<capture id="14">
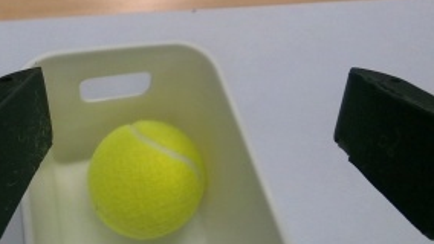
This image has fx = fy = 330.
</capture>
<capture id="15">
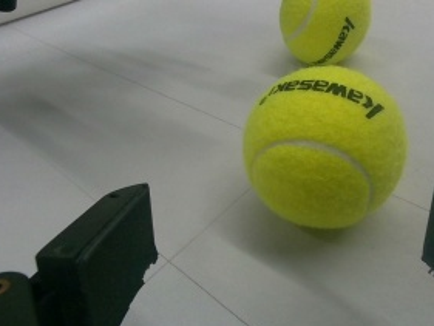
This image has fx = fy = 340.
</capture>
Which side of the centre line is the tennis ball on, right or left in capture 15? right
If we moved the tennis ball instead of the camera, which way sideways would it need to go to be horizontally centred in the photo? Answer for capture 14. right
